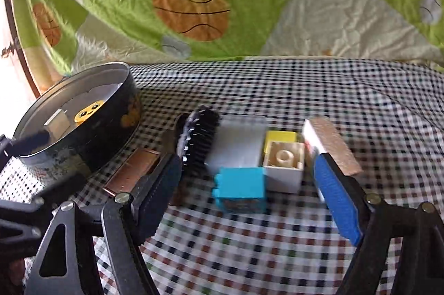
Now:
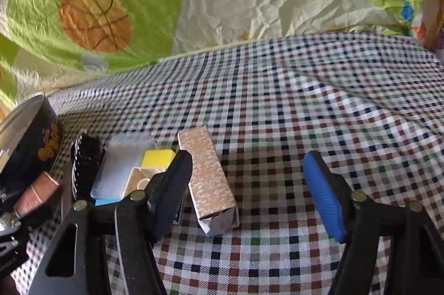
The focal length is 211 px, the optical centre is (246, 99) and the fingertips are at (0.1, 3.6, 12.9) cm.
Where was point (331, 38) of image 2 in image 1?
[397, 66]
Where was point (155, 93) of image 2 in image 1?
[250, 85]
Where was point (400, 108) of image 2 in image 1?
out of view
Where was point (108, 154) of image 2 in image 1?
[220, 130]
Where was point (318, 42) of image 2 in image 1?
[387, 68]
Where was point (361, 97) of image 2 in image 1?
[420, 116]
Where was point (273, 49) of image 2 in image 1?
[352, 67]
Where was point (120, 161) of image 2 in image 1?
[236, 137]
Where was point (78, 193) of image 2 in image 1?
[189, 161]
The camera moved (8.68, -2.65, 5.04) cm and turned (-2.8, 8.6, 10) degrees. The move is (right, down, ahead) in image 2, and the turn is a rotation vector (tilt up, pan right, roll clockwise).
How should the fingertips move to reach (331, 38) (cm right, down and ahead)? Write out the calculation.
Same point in image 1: (397, 66)
Lens distortion: too large to triangulate
Depth ≈ 31.7 cm
Right of the camera ≈ 13.9 cm
Down from the camera ≈ -10.0 cm
From the fingertips = (right, down, depth) − fingertips = (13.9, -10.0, 31.7) − (0.1, 3.6, 12.9) = (13.8, -13.6, 18.8) cm
If I closed now, would that point be between the fingertips? no
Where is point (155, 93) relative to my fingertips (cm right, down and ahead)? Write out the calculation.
Same point in image 1: (250, 85)
Lens distortion: too large to triangulate
Depth ≈ 29.9 cm
Right of the camera ≈ -13.9 cm
Down from the camera ≈ -0.9 cm
From the fingertips = (right, down, depth) − fingertips = (-13.9, -0.9, 29.9) − (0.1, 3.6, 12.9) = (-14.0, -4.5, 17.0) cm
If I closed now, would that point be between the fingertips? no
